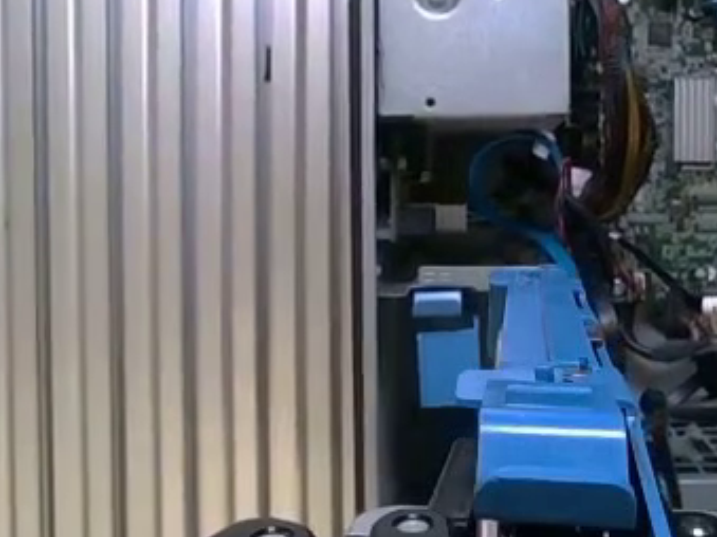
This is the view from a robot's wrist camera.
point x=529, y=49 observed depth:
26.2 centimeters.
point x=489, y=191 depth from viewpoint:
34.7 centimeters.
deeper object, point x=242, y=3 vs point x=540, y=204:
Point x=242, y=3.
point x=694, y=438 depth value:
38.3 centimeters.
